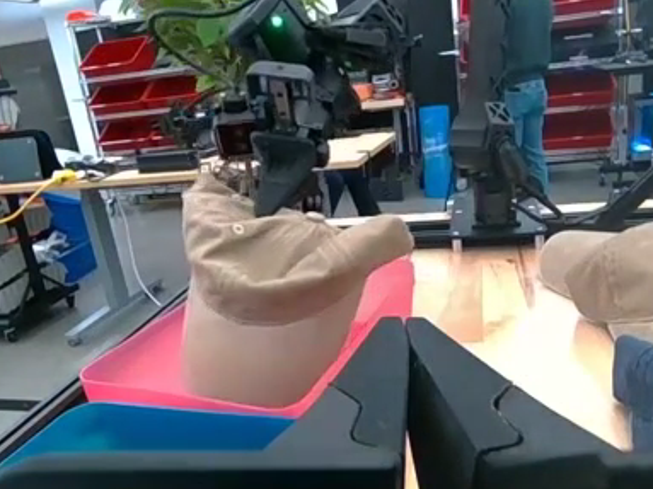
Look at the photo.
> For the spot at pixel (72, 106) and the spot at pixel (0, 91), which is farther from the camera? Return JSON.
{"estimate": "spot at pixel (72, 106)"}
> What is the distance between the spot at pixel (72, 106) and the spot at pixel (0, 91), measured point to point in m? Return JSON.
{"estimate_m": 2.27}
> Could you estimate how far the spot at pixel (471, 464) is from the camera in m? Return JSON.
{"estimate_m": 0.06}
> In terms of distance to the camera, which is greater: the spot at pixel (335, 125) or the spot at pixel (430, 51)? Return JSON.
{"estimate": "spot at pixel (430, 51)"}
